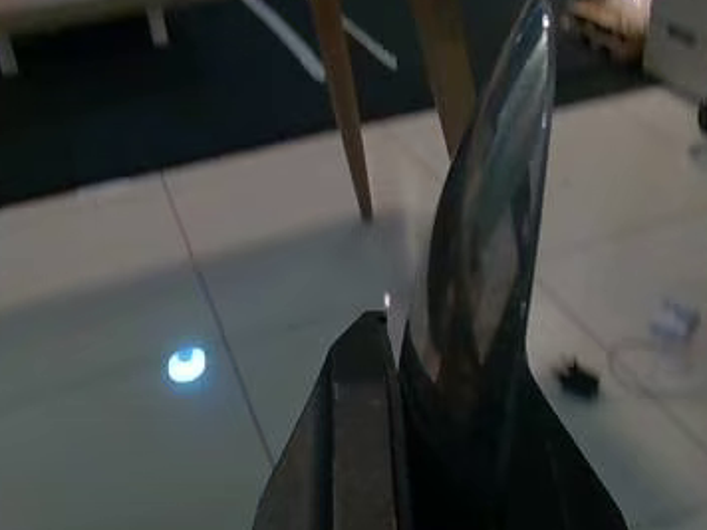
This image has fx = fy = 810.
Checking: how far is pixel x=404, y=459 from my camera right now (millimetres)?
74
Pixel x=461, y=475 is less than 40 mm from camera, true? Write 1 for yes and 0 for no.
0
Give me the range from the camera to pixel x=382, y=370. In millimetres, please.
82
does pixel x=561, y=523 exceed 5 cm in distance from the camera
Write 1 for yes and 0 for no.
1
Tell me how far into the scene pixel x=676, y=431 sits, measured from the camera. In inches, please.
42.4
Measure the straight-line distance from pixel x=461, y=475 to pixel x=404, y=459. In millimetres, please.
5
